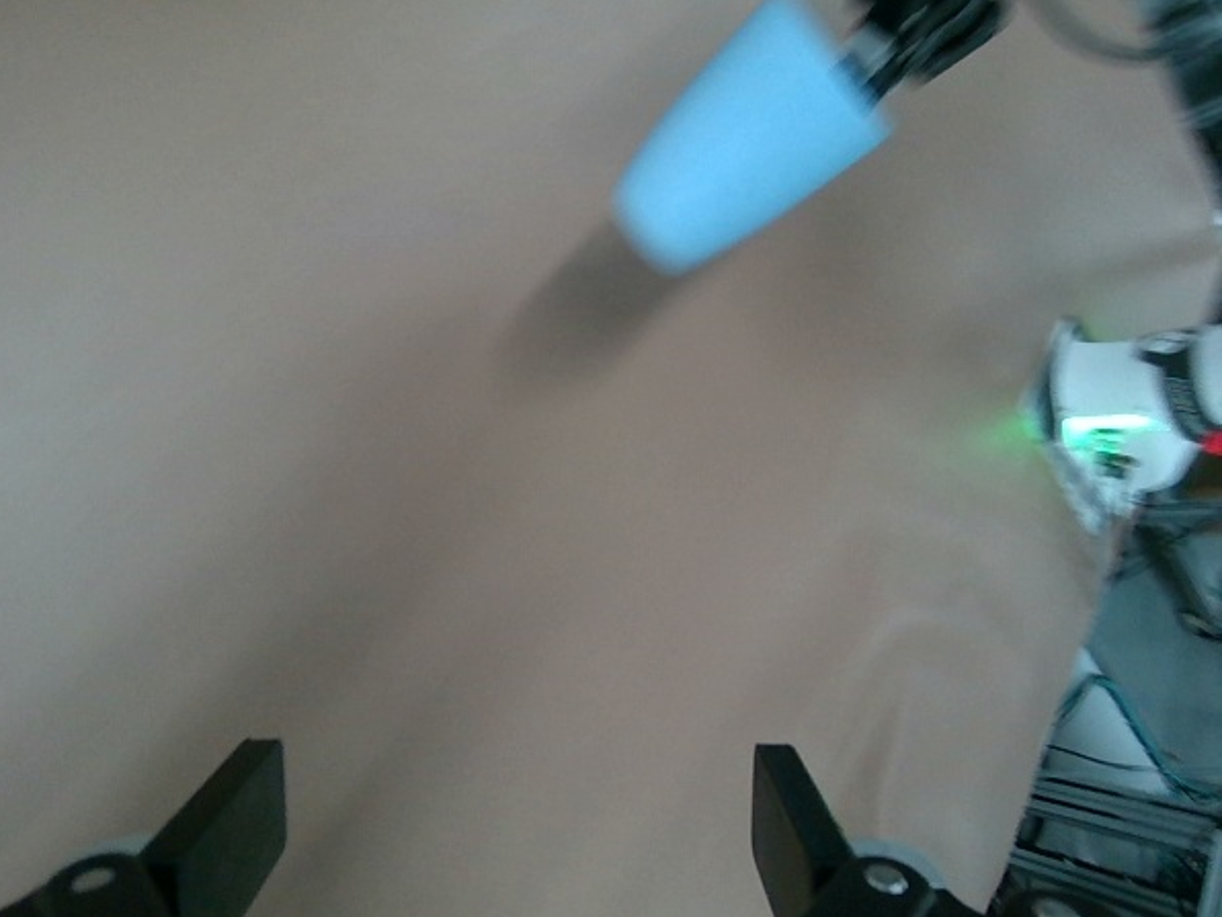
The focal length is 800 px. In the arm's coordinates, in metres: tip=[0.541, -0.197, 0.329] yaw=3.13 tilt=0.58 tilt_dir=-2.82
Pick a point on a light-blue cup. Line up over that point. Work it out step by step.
Light-blue cup: pixel (778, 117)
Where the gripper would land: (248, 618)
Offset right in the picture ≈ 0.206 m
Offset up in the picture ≈ 0.247 m
Picture right, in the arm's axes = (cos(yaw), sin(yaw)) = (cos(3.13), sin(3.13)) = (-1.000, 0.012)
Picture up, in the arm's axes = (-sin(yaw), cos(yaw)) = (-0.012, -1.000)
Move = offset right × picture right + offset up × picture up = 0.206 × (-1.000, 0.012) + 0.247 × (-0.012, -1.000) = (-0.209, -0.245) m
Target = tip + move = (0.541, -0.197) + (-0.209, -0.245) = (0.332, -0.442) m
Length of the move = √((-0.209)² + (-0.245)²) = 0.322 m
Lined up already (within 0.02 m)? 0.322 ≥ 0.02, so no
